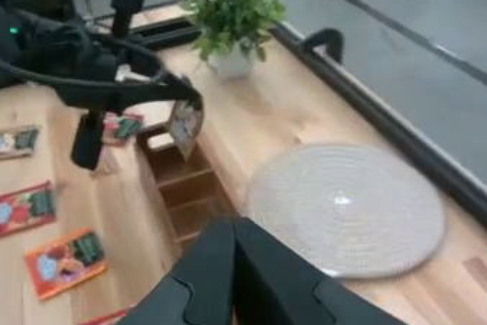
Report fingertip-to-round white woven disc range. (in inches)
About 16.1 inches.

